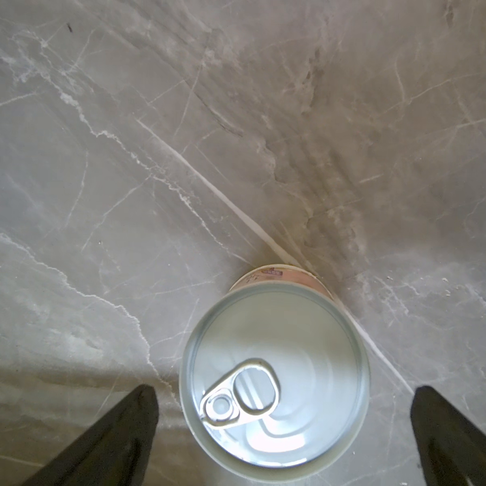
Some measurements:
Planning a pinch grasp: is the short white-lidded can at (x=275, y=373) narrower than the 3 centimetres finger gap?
nope

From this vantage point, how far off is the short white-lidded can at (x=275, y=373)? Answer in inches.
4.4

